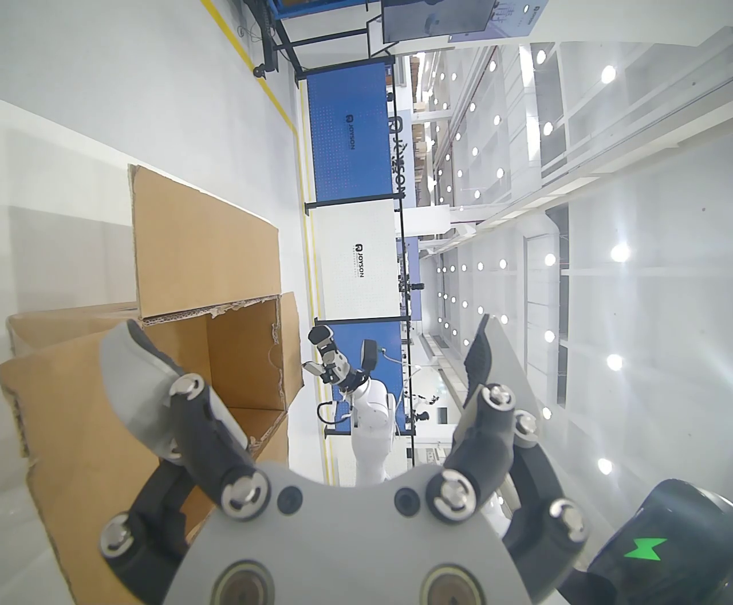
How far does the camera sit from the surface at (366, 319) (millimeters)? 3256 millimeters
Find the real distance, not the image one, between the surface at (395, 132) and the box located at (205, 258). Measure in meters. 3.269 meters
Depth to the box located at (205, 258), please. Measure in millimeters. 269 millimeters
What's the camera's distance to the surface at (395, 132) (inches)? 114.1 inches
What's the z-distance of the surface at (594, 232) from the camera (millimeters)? 3816 millimeters
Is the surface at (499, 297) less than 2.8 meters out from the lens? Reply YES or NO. NO
